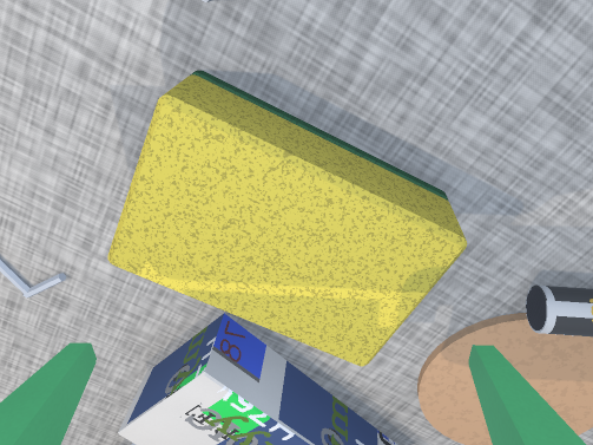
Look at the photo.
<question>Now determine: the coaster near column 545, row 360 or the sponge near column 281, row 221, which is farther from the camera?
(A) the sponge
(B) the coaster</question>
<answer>(B)</answer>
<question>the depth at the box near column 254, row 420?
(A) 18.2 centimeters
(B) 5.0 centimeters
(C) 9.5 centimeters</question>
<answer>(A)</answer>
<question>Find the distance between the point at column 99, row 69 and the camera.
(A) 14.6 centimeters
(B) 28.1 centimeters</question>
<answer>(A)</answer>
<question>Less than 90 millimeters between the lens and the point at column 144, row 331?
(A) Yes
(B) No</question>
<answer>(B)</answer>
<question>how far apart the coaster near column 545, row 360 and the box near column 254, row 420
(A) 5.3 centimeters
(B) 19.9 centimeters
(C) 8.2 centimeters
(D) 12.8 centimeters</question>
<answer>(D)</answer>
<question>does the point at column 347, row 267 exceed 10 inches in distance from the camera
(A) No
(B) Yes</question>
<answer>(A)</answer>
